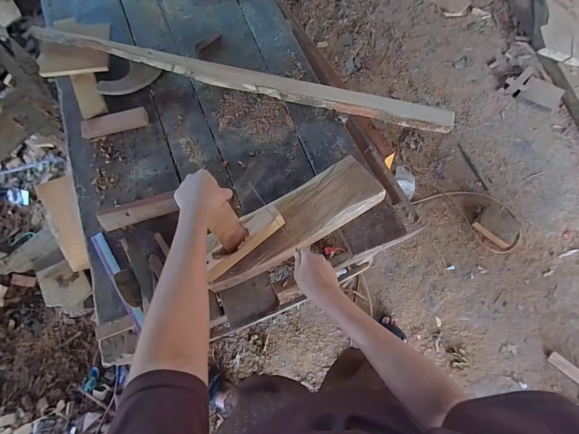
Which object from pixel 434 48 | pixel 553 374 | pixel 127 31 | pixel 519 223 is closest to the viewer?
pixel 127 31

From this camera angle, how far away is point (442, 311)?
1318 millimetres

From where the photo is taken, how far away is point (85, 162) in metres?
0.815

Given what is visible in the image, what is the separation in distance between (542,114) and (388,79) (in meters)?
0.908

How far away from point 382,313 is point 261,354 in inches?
22.62

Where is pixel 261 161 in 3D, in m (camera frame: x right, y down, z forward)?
(-0.078, -0.159, 0.811)

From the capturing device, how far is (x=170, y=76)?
0.922 metres

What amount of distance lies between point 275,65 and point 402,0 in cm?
179.2

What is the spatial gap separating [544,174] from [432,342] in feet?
3.693

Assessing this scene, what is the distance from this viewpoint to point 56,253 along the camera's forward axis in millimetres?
1411

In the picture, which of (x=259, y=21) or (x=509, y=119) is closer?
(x=259, y=21)

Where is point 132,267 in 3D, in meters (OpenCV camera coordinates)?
(-0.377, 0.122, 0.684)

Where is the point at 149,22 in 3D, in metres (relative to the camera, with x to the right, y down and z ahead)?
(-0.510, -0.707, 1.038)

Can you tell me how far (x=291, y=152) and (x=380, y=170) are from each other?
0.263m

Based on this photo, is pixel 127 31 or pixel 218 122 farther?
pixel 127 31

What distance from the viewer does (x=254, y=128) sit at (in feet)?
2.806

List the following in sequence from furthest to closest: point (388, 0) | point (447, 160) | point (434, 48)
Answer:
1. point (388, 0)
2. point (434, 48)
3. point (447, 160)

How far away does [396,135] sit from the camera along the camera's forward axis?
1.691 meters

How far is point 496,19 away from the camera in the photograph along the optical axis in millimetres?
1997

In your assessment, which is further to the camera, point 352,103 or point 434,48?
point 434,48

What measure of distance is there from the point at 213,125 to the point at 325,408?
0.764m

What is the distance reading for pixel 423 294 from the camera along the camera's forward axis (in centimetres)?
134.4

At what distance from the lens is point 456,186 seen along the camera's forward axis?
5.146 feet
